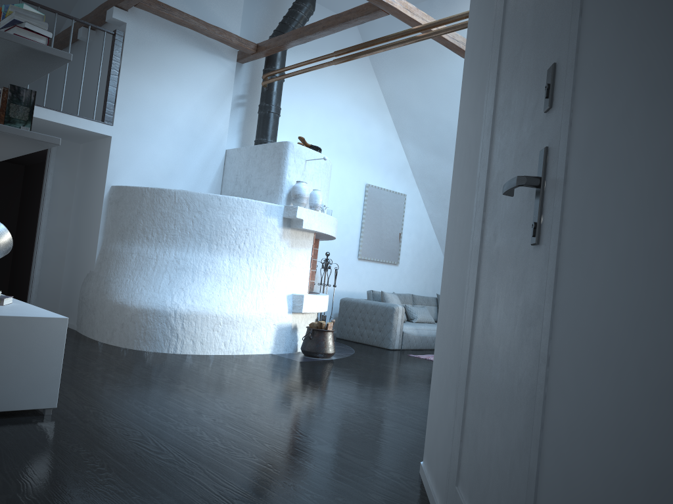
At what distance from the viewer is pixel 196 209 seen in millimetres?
5929

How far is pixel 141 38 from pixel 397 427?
16.8 ft

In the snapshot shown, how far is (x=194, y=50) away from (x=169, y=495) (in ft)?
19.1

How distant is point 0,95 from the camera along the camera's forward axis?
291 cm

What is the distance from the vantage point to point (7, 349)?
113 inches

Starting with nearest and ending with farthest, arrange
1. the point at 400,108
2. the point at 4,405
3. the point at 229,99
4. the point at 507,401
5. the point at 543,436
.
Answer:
the point at 543,436
the point at 507,401
the point at 4,405
the point at 229,99
the point at 400,108

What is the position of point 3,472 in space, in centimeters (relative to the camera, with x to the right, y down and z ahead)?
(-125, 83, 220)

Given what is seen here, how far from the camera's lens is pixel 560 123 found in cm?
120

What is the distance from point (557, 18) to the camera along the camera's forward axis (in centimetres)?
131

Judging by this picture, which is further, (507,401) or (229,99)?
(229,99)

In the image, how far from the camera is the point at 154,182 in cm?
657

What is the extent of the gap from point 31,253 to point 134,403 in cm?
529

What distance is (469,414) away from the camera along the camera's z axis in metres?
1.83

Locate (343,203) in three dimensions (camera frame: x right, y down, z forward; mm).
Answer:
(105, -735, 8867)

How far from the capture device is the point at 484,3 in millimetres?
2445

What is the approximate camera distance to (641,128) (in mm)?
834

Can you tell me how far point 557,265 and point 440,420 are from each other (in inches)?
56.5

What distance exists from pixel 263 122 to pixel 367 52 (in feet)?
6.24

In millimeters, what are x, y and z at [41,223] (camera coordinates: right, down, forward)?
(-3348, -325, 6620)

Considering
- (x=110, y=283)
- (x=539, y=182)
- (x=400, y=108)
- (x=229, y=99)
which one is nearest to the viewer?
(x=539, y=182)

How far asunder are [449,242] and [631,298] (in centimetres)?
187

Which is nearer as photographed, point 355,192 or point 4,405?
point 4,405

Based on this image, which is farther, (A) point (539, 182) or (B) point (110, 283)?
(B) point (110, 283)
